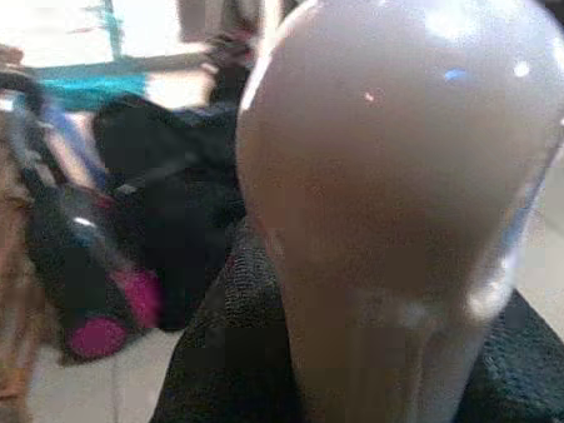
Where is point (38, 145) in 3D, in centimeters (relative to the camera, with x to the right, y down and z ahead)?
(-40.8, -11.1, 87.7)

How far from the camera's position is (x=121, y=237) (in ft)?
2.93

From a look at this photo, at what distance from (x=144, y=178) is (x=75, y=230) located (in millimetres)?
139

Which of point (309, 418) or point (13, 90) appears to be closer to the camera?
point (309, 418)

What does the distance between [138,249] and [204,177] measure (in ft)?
0.55

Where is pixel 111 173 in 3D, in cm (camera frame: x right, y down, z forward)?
(-29.2, -6.6, 89.9)

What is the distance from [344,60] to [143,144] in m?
0.90

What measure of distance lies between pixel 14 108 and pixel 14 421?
507 mm

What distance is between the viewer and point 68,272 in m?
0.87

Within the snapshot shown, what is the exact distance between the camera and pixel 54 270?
862mm

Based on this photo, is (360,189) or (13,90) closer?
(360,189)

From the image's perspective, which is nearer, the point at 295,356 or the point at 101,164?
the point at 295,356

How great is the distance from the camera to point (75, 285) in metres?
0.88

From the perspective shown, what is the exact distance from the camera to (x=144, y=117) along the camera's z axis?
0.96m

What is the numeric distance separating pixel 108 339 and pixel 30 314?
0.14 m

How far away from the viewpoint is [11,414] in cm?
86.3

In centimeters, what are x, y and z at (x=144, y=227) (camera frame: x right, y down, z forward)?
(-22.9, 2.5, 87.3)

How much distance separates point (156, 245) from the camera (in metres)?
0.89

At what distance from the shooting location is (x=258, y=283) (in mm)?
63

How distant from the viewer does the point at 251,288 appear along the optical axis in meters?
0.06

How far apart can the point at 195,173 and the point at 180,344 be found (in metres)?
0.84
